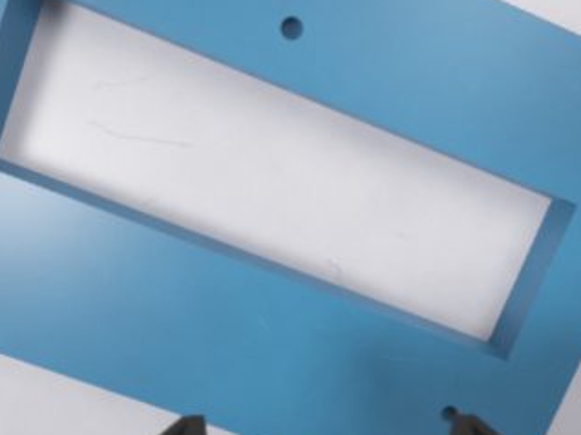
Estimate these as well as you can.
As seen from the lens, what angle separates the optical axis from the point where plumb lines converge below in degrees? 7°
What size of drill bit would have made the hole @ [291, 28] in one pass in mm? 6mm
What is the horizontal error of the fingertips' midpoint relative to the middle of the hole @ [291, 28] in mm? 86mm
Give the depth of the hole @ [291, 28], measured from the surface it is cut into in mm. 7mm
